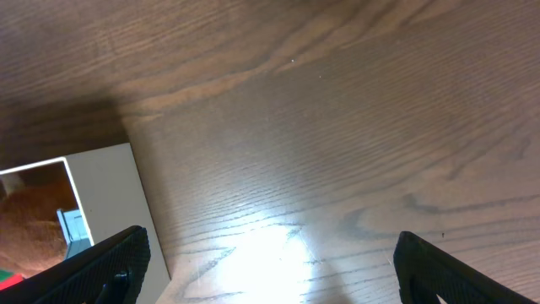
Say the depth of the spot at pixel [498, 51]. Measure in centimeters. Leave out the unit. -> 28.8
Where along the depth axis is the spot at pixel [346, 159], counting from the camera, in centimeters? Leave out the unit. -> 31.5
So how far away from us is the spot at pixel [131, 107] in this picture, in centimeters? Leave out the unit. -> 32.6
